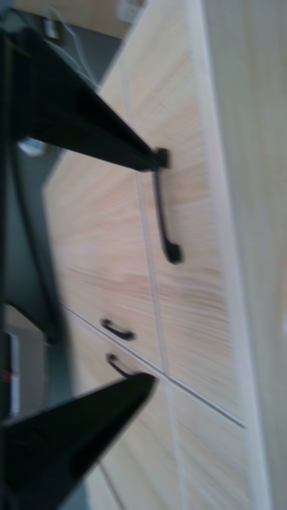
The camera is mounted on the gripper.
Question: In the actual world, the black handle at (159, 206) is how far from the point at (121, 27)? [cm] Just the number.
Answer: 119.2

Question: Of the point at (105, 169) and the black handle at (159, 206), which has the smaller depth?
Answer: black handle at (159, 206)

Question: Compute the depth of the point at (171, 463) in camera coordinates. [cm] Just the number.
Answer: 39.7

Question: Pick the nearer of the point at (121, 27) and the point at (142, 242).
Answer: point at (142, 242)

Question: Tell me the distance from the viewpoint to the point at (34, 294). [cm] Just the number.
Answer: 98.3

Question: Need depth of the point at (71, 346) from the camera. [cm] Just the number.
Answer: 93.5

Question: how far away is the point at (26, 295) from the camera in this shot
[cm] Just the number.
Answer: 97.2

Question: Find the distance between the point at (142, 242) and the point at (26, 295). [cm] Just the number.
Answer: 75.4

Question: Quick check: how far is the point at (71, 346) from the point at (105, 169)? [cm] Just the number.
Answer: 69.9

